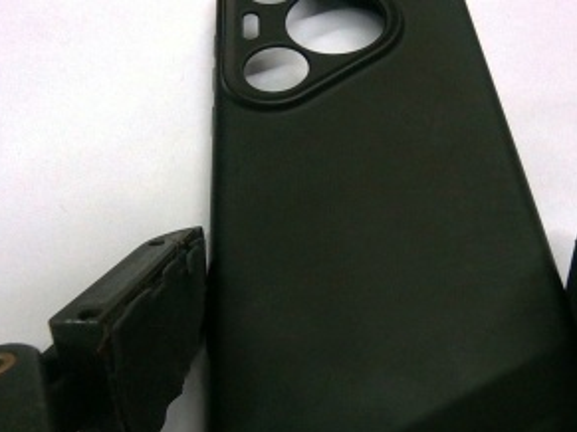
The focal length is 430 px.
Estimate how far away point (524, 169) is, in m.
0.12
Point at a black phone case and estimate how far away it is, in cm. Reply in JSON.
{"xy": [397, 365], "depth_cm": 8.1}
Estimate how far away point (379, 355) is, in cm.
8.2
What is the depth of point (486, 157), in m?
0.11
